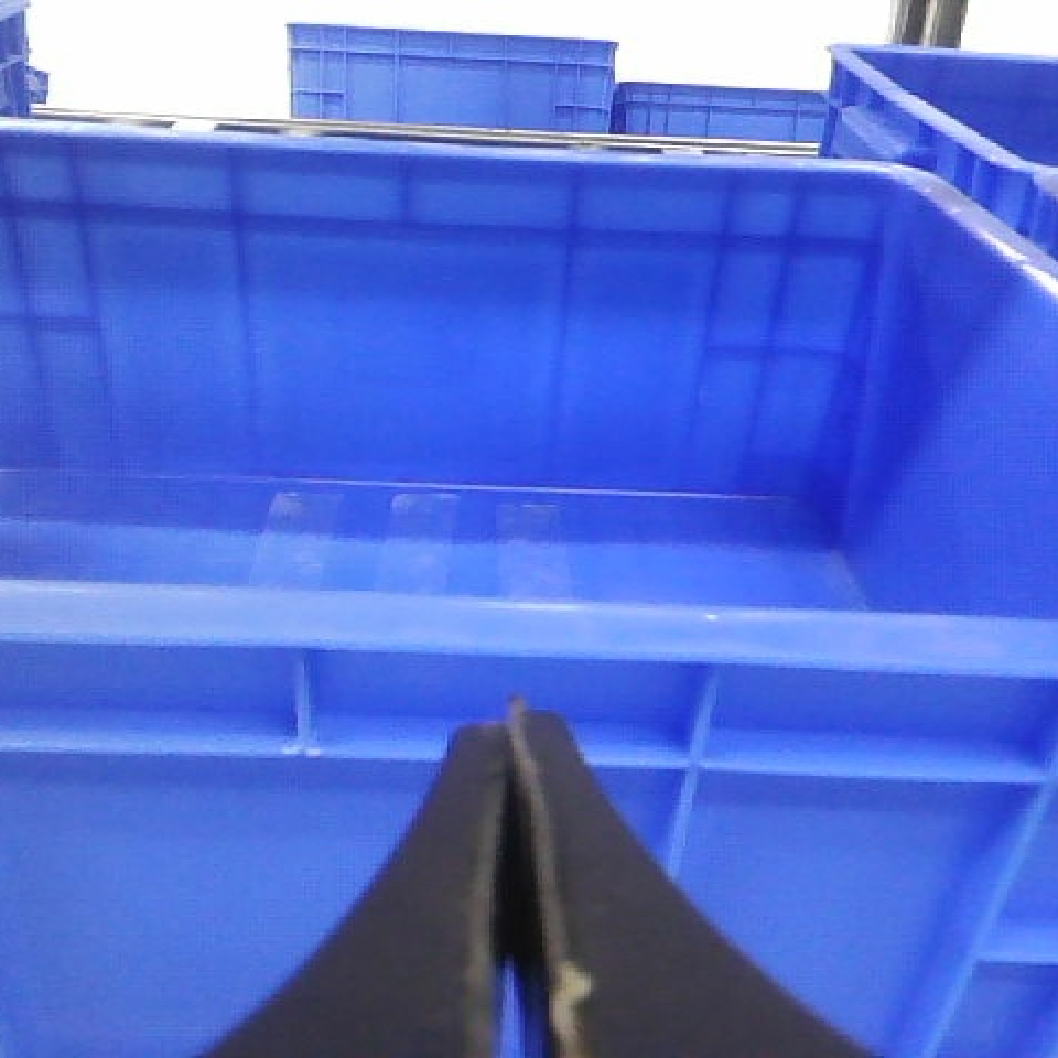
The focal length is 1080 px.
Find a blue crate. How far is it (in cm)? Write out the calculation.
Location: (351, 71)
Edge pixels: (291, 70), (610, 88)
Apparent size = sqrt((610 - 291)^2 + (88 - 70)^2) = 320 px
Physical size ≈ 34.8 cm
Distance = focal length * physical size / apparent size = 1080 * 34.8 / 320 = 117.5 cm
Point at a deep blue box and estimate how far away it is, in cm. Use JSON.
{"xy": [787, 115], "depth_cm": 142.8}
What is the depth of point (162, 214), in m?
0.432
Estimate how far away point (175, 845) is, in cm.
19.6
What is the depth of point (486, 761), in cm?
10.2
